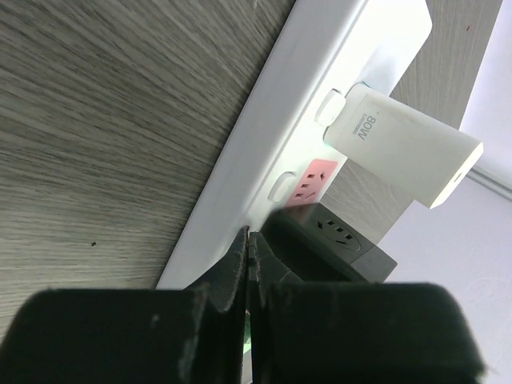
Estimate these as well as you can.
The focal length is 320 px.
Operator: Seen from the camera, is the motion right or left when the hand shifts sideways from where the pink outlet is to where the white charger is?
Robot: right
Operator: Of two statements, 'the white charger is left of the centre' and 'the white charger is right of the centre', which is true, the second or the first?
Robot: the second
